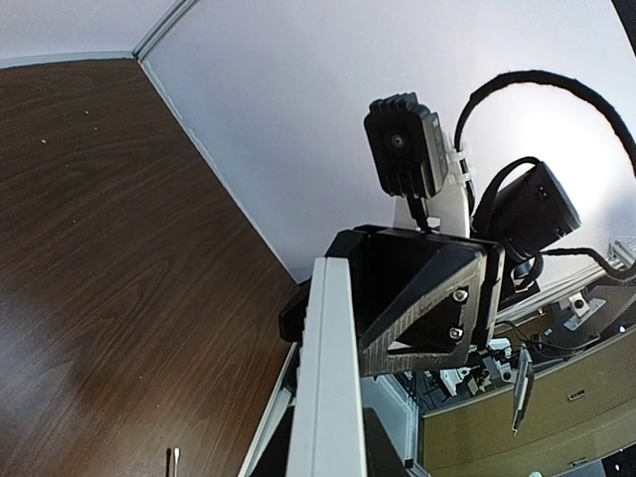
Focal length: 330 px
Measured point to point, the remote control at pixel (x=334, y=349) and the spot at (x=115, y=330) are 0.380 m apart.
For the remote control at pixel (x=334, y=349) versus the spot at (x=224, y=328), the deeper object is the spot at (x=224, y=328).
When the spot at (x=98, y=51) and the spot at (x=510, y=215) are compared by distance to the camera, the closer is the spot at (x=510, y=215).
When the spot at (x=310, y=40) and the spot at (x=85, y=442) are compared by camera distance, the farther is the spot at (x=310, y=40).
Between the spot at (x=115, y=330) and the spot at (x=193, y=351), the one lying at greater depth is the spot at (x=193, y=351).
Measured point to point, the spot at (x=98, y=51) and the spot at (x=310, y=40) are 0.442 m apart.
